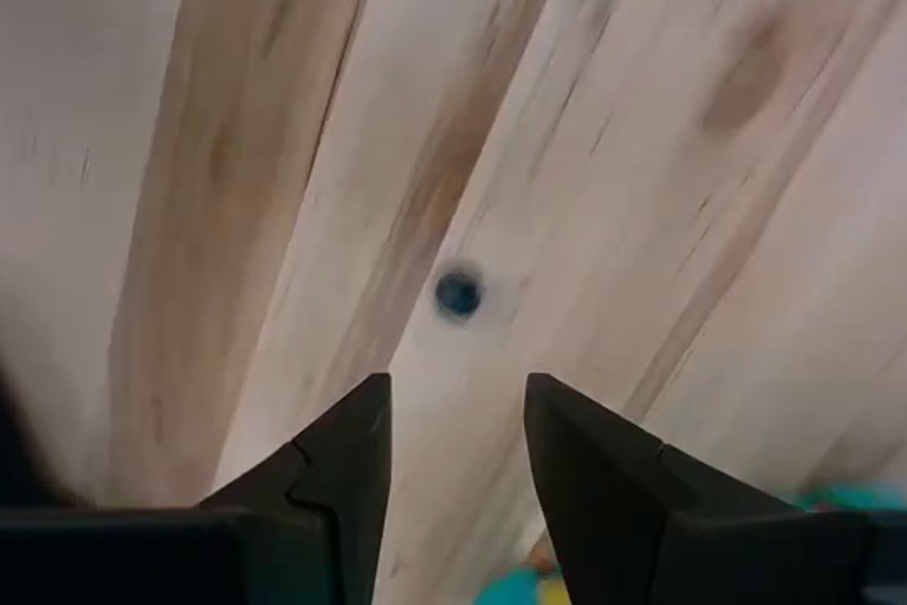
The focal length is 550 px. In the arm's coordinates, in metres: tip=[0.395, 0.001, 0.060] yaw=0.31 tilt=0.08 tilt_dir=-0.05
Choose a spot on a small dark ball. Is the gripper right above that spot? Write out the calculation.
Small dark ball: at (457, 293)
Spot straight below the gripper: (433, 285)
Gap right in the picture ≈ 0.008 m
Gap up in the picture ≈ -0.002 m
Picture right, in the arm's axes = (cos(yaw), sin(yaw)) = (cos(0.31), sin(0.31)) = (0.952, 0.305)
Picture up, in the arm's axes = (-sin(yaw), cos(yaw)) = (-0.305, 0.952)
Move = gap right * picture right + gap up * picture up = 0.008 * (0.952, 0.305) + (-0.002) * (-0.305, 0.952) = (0.008, 0.001) m
New position = tip + move = (0.395, 0.001) + (0.008, 0.001) = (0.403, 0.002) m
Distance to move = sqrt(0.008^2 + 0.001^2) = 0.008 m
Lined up (within 0.02 m)? 0.008 < 0.02, so yes
